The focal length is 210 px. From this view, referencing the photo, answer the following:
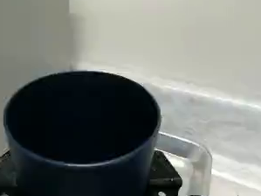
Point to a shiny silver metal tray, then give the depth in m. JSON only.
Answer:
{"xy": [197, 155], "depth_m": 0.319}

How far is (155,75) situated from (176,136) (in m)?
0.105

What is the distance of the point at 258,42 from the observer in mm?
312

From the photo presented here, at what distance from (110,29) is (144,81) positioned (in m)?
0.108

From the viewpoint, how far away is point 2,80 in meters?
0.210

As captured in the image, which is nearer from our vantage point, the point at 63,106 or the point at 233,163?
the point at 63,106

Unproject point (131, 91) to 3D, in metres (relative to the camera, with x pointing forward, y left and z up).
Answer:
(0.142, 0.000, 0.004)

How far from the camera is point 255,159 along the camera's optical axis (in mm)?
339

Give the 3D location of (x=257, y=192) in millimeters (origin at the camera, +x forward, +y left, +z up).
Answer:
(304, -159, -121)

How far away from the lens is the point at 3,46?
202 millimetres

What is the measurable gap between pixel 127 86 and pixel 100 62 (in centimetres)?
26.4

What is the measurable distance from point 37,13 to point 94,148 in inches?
7.15

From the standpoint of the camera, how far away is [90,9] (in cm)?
36.2

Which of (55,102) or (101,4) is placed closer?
(55,102)

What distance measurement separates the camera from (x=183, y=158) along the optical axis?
326 millimetres

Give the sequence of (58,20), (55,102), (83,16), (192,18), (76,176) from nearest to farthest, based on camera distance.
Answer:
(76,176), (55,102), (58,20), (192,18), (83,16)

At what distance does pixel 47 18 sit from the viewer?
0.848 ft

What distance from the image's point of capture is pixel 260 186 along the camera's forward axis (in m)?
0.315
